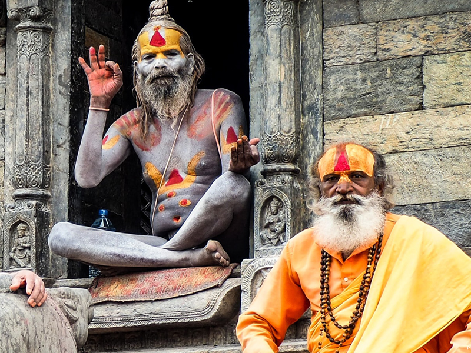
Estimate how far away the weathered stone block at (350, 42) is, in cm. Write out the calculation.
Edge pixels: (323, 45), (376, 45)
True size: about 26.1 cm
Apparent size = 376 - 323 = 53 px
Focal length: about 1590 px
Distance from the camera = focal length * true size / apparent size = 1590 * 26.1 / 53 = 783.0 cm
